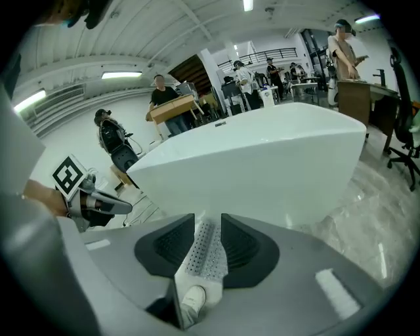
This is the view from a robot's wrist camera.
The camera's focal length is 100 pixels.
quick q: the point at 189,107 farther from cam than the mat seen at 205,253? Answer in JSON.
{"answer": true}
What distance is there between the mat seen at 205,253 and the point at 189,107? Give it in centimeters. A rough figure will do. Answer in JSON.
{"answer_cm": 219}
If I'm looking through this camera, how far away is the point at 269,116? Give it in centimeters. A rough figure will do. Answer in JSON.
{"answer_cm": 68}
Distance of the point at 244,85 from the lens? Give it in centimeters. A rough figure will do. Answer in JSON.
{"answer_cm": 166}
Of the two, the point at 219,99 and the point at 249,211, which one is farther back? Answer in JSON.
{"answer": "point at 219,99"}
Depth comparison between the point at 203,197 and the point at 203,175: which is farther? Answer in JSON.
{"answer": "point at 203,197"}
Kindly provide the distance between the point at 244,85 and the point at 269,116. Give it in centimeters. A rough figure will do. Answer in JSON.
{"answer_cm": 163}
